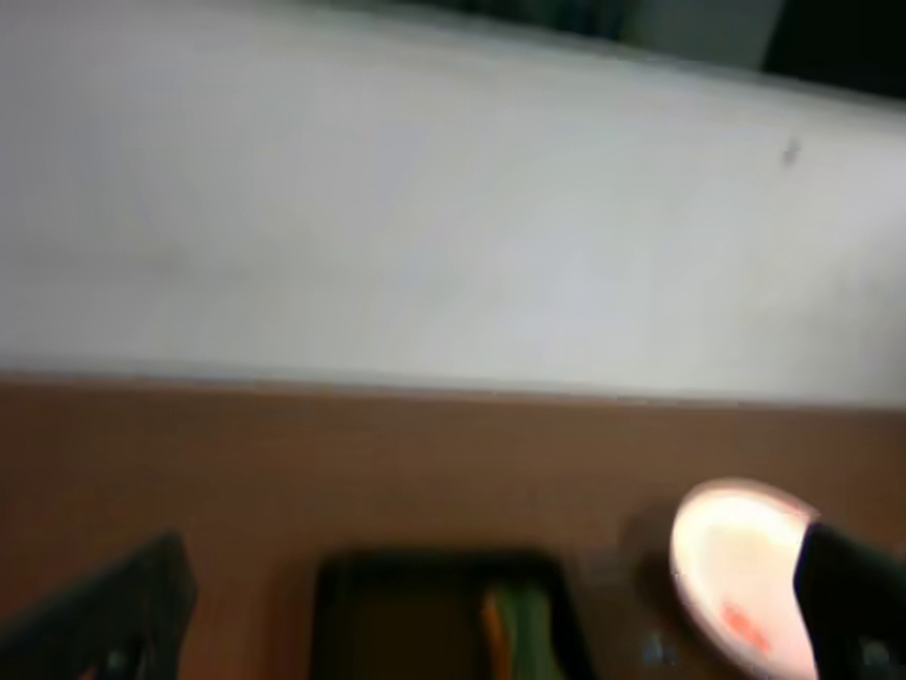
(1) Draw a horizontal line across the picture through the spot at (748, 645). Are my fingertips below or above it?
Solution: Above
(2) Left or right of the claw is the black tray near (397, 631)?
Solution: Left
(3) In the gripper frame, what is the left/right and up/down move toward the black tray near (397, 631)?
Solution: Left by 75 mm and down by 317 mm
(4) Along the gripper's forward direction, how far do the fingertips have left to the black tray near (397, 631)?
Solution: 238 mm
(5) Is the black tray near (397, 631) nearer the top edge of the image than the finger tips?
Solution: No
